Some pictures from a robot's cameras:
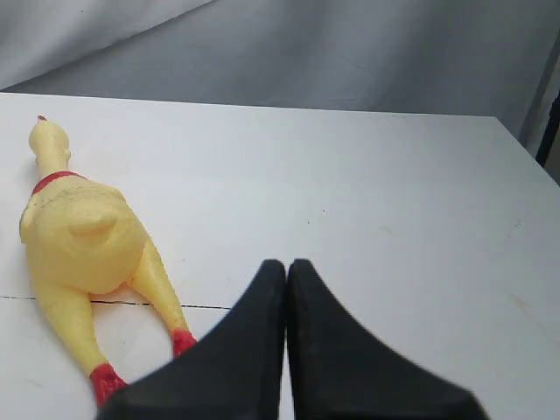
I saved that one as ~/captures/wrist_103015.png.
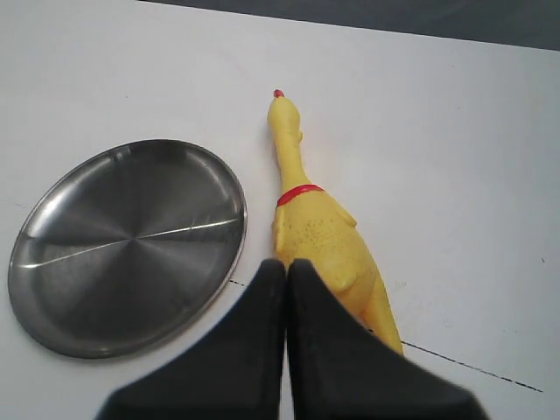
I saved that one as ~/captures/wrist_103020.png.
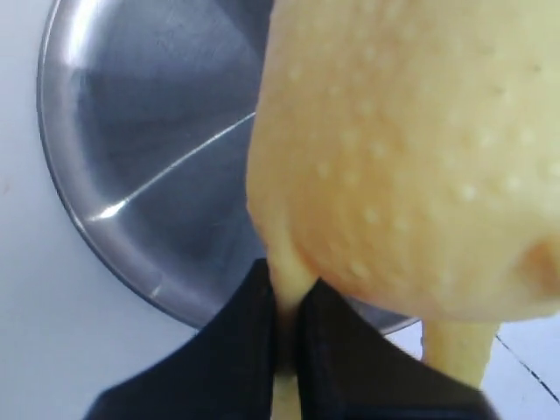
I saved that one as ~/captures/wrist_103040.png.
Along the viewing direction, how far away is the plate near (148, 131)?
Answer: Roughly 23.7 cm.
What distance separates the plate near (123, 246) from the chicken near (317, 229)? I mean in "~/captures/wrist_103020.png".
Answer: Roughly 22.9 cm.
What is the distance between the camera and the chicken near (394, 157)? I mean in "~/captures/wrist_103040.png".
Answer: Roughly 7.2 cm.
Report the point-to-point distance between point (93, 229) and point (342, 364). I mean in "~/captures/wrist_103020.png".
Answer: Roughly 48.2 cm.
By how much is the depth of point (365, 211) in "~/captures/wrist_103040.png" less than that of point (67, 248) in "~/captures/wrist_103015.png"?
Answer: 22.3 cm.
